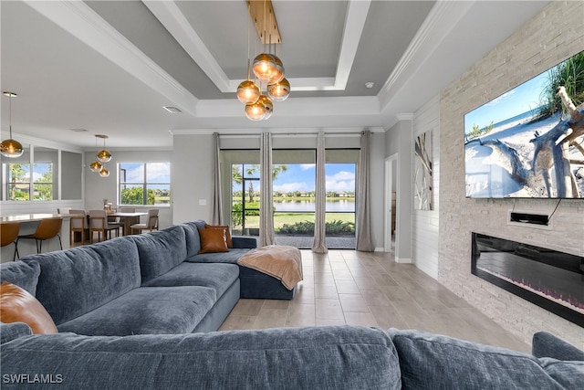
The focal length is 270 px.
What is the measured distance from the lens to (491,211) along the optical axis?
2826 millimetres

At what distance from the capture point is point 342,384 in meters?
0.60

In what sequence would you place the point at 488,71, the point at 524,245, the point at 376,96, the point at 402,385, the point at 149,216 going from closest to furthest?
the point at 402,385
the point at 524,245
the point at 488,71
the point at 376,96
the point at 149,216

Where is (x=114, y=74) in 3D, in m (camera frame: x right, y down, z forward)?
(-2.28, -1.55, 3.49)

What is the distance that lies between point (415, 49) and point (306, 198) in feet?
15.6

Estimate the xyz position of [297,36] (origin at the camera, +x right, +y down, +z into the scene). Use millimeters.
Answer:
(62, -1948, 3346)

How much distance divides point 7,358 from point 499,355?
1152 mm

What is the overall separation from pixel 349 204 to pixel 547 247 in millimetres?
5192

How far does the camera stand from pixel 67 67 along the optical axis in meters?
3.28

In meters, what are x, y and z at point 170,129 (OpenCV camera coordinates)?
(-2.97, -1.60, 6.60)

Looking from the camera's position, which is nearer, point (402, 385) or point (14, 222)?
point (402, 385)

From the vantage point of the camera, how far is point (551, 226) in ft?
6.92

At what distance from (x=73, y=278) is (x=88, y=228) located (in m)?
6.92

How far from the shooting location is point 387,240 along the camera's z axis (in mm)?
6184

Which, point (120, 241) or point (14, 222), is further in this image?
point (14, 222)

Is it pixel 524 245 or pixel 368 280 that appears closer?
pixel 524 245

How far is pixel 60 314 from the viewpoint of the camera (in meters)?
1.66

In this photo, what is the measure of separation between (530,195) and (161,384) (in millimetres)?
2791

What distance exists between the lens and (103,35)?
2982 millimetres

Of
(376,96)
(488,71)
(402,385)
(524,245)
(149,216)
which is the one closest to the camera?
(402,385)

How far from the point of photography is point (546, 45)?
7.16 ft

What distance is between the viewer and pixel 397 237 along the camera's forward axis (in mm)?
5219

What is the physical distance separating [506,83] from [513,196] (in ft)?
3.64
